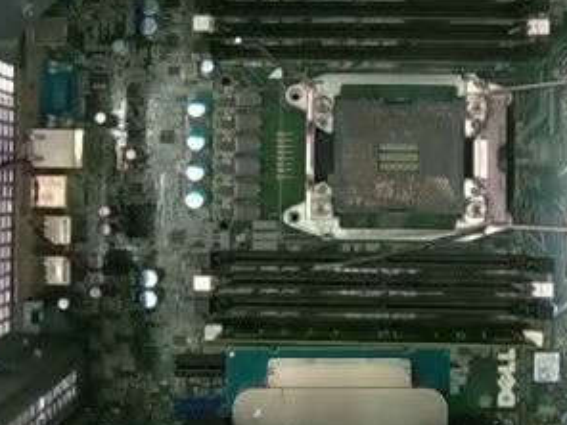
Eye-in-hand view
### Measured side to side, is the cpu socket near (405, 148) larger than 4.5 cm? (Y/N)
Y

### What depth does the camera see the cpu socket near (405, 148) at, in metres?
~0.346 m

